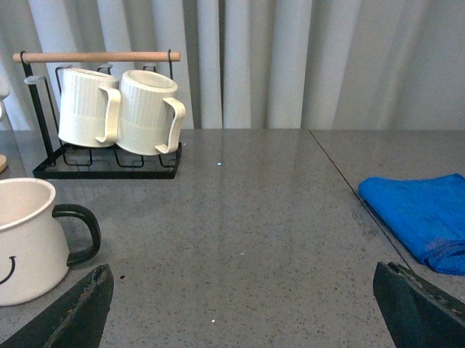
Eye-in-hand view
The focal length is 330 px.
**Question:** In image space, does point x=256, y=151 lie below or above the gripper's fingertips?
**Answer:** above

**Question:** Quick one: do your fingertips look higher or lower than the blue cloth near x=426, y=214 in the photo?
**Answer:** lower

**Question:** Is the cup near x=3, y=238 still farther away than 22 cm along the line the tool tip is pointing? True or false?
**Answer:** false

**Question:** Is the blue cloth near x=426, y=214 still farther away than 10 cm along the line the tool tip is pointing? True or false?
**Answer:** true

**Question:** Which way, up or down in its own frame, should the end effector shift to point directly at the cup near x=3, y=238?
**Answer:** down

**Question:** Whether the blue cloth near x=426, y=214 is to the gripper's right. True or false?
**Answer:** true

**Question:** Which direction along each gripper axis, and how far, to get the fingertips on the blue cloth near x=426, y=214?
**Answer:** 24.8 cm right / 13.5 cm down / 24.2 cm forward

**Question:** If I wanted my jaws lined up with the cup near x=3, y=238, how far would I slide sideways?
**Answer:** 16.6 cm left

